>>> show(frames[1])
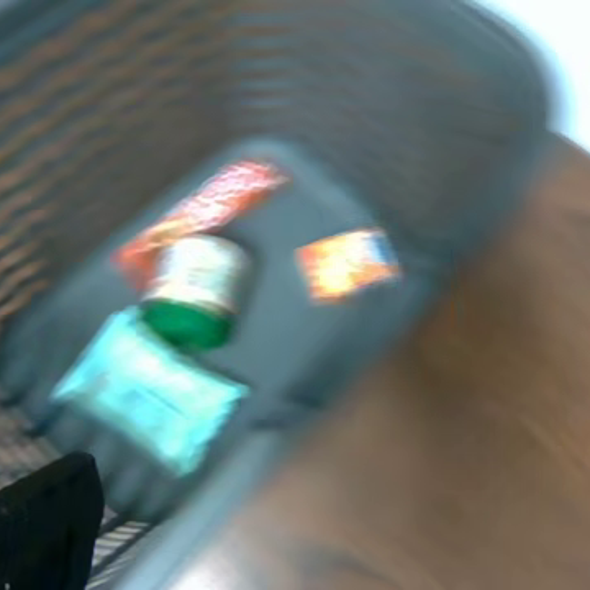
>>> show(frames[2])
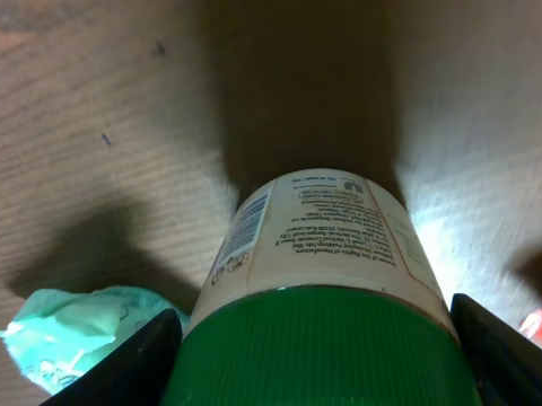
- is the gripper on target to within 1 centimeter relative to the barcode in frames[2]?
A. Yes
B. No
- B
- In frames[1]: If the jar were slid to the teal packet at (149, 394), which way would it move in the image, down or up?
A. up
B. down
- B
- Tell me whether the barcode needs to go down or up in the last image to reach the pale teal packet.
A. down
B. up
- A
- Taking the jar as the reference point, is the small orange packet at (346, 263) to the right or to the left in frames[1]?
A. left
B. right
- B
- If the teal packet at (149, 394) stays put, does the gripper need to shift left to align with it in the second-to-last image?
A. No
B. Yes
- B
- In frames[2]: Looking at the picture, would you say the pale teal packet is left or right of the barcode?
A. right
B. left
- B
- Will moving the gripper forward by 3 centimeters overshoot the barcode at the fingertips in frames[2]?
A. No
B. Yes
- B
